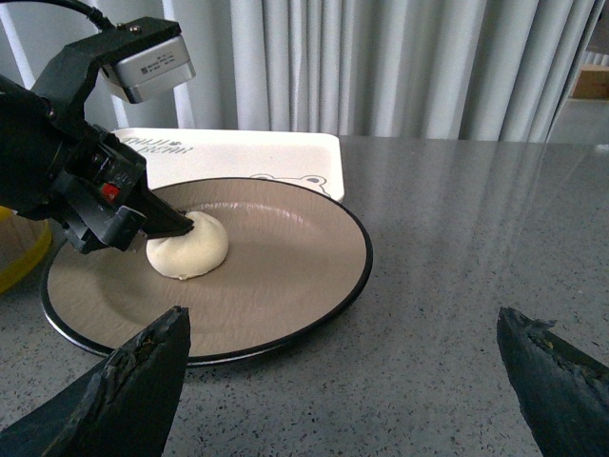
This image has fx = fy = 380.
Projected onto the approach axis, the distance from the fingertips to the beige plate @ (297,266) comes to 6.5 inches.
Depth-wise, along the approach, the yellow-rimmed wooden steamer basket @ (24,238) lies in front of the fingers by 7.7 inches.
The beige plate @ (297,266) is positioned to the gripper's left.
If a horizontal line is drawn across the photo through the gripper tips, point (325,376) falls below it.
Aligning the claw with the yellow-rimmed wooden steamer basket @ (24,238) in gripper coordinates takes 9.7 inches left and 3.7 inches down.
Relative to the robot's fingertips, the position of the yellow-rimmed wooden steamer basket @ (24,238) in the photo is higher.
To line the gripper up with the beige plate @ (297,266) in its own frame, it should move 0.6 inches left and 3.9 inches down.
